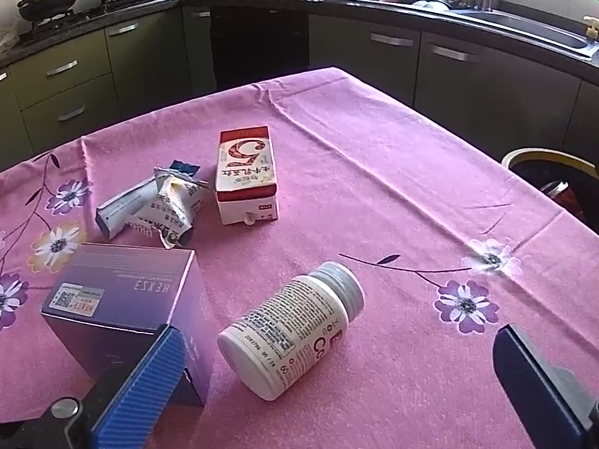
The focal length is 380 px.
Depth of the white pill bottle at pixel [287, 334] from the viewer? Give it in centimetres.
18.8 centimetres.
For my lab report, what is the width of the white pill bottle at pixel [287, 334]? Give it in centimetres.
4.3 centimetres.
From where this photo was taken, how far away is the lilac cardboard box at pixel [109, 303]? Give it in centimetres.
15.4 centimetres.
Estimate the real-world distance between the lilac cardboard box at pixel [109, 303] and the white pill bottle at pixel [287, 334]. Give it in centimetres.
9.1 centimetres.
